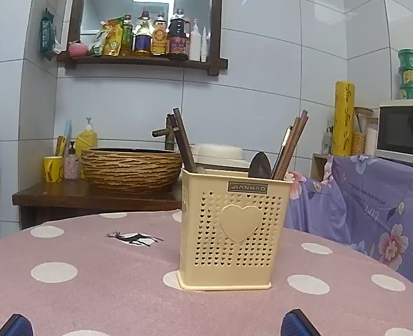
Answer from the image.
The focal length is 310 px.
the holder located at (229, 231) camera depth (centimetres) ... 38
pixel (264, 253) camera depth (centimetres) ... 40
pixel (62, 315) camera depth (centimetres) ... 28
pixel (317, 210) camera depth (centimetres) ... 104
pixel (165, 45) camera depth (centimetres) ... 129
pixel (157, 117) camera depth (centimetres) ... 140
